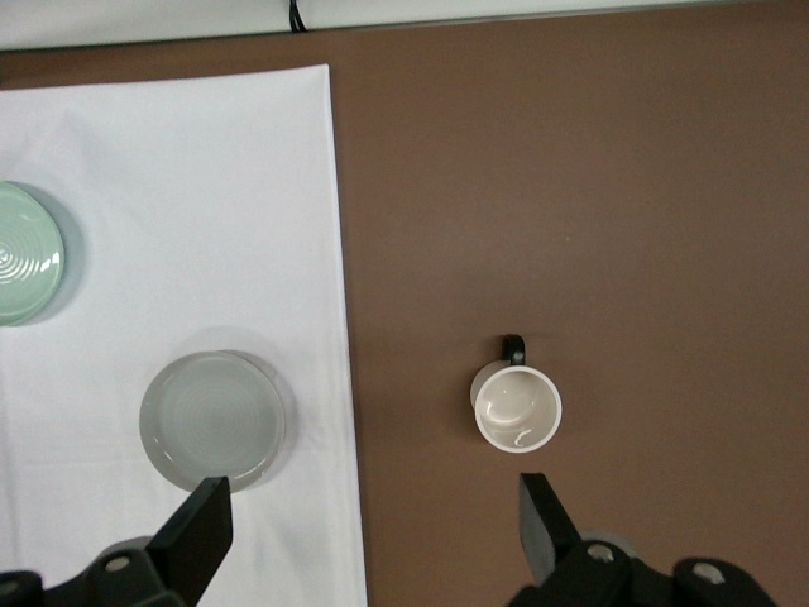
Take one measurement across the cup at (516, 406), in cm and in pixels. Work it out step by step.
Real size ~ 11.2 cm
Edges: (487, 364), (542, 444)
Apparent size = sqrt((542 - 487)**2 + (444 - 364)**2) = 97 px
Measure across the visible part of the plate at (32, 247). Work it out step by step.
Real size ~ 14.9 cm
Edges: (32, 197), (32, 315)
Apparent size = 315 - 197 = 118 px
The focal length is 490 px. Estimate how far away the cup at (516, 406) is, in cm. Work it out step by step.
Depth = focal length * real size / apparent size = 490 * 11.2 / 97 = 56.6 cm
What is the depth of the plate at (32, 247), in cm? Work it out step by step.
Depth = focal length * real size / apparent size = 490 * 14.9 / 118 = 61.9 cm
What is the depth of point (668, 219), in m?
0.61
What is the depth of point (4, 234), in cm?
61.9
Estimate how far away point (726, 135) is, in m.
0.60
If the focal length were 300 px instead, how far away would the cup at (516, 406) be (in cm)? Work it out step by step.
Depth = focal length * real size / apparent size = 300 * 11.2 / 97 = 34.6 cm
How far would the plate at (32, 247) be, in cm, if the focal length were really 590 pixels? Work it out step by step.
Depth = focal length * real size / apparent size = 590 * 14.9 / 118 = 74.5 cm
